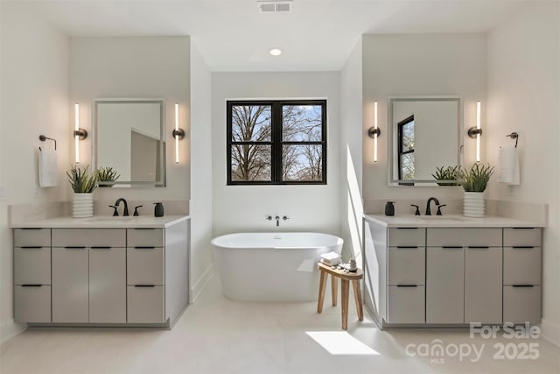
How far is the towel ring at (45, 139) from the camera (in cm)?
264.1
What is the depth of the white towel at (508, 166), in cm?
254.3
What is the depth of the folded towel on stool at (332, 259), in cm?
278.9
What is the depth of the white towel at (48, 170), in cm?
262.7
